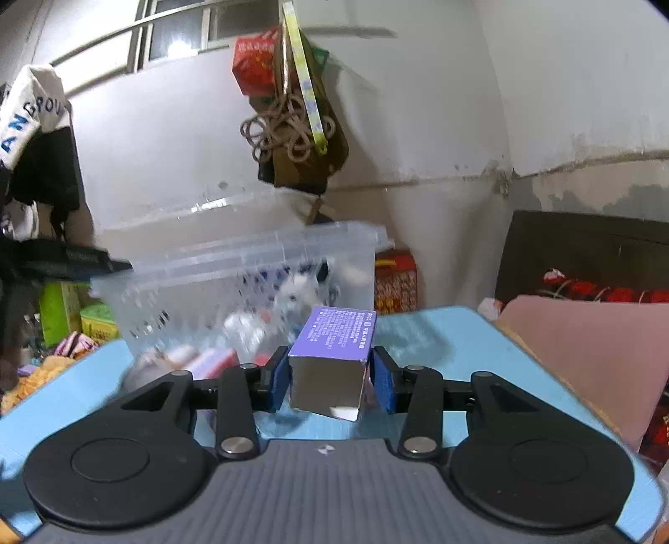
Prompt: Between pixel (203, 200) and pixel (360, 29), how far is it, in metres? Round it. Reply in plain English.
Response: 0.96 m or so.

Prompt: What distance is pixel (245, 234) from the camera at, in metres? Round it. Reply in plain English.
Response: 1.11 m from the camera.

Prompt: What's the 3D distance pixel (245, 234) to pixel (168, 158), in metres? Round it. Reply in plain English.
Response: I'd say 0.44 m.

